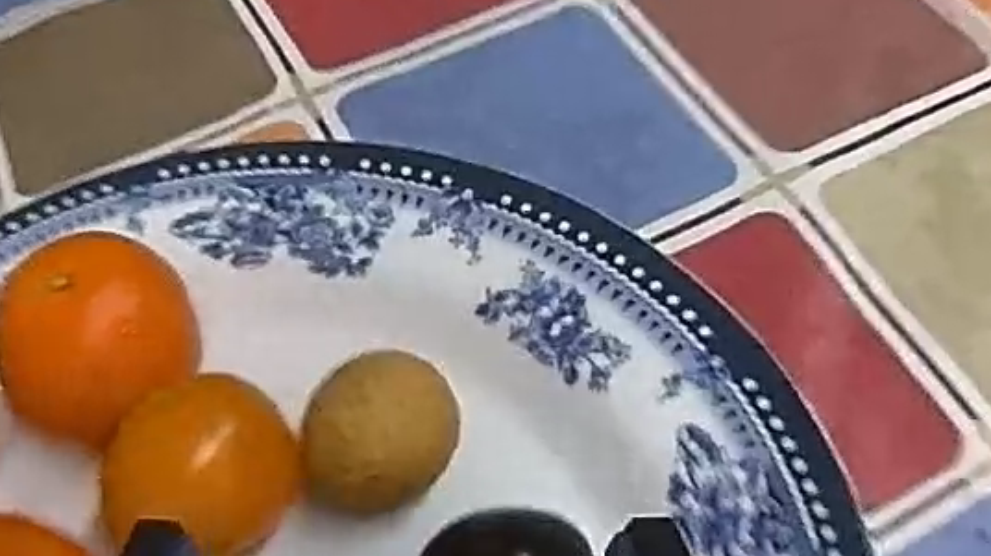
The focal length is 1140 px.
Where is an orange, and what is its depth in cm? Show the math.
Position in the image: (91, 326)
Opposite edges: (5, 399), (169, 266)
Apparent span = √((169 − 5)² + (399 − 266)²) = 211 px
Physical span ≈ 3.9 cm
Depth = focal length × physical span / apparent span = 1140 × 3.9 / 211 = 21.1 cm
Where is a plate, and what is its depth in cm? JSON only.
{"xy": [616, 392], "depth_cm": 19.5}
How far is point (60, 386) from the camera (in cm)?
19.2
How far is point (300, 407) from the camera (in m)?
0.208
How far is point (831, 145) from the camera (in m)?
0.235
